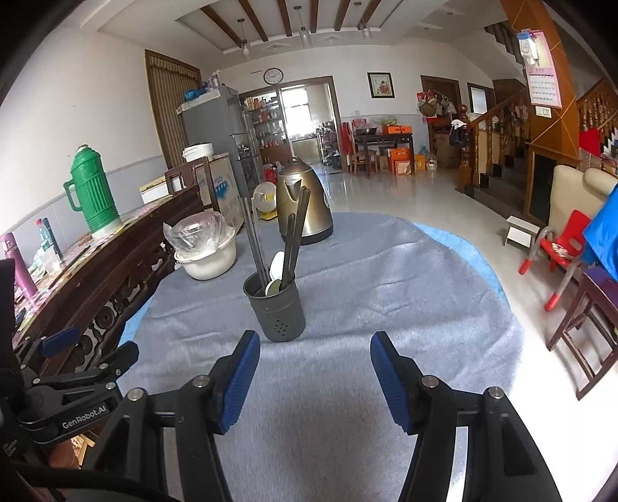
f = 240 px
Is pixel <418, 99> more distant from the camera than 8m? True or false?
False
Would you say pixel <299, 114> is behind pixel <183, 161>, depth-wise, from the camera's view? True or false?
True
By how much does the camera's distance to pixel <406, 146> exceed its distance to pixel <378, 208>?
1.21m
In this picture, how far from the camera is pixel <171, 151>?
2.11m
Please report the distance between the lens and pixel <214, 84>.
2.08m
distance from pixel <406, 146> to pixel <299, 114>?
2.22m
